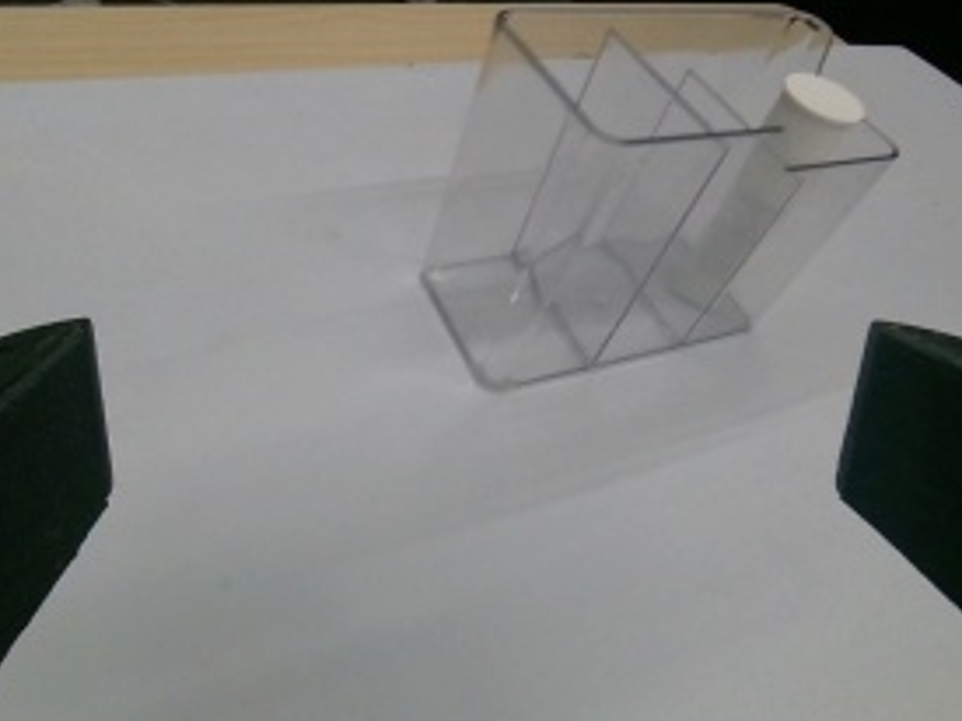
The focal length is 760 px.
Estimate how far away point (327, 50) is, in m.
0.411
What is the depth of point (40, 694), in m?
0.171
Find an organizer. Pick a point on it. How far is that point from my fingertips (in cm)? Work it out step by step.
Where the fingertips would meet: pixel (491, 353), depth ≈ 11.2 cm
Organizer: pixel (641, 208), depth ≈ 20.3 cm
Ahead = object depth - fingertip depth = 20.3 - 11.2 = 9.1 cm
Right of the fingertips ≈ 4.8 cm
Down from the fingertips ≈ -3.7 cm
Total distance = √(ahead² + right² + down²) = √(9.1² + 4.8² + (-3.7)²) = 10.9 cm
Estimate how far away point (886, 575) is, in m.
0.239
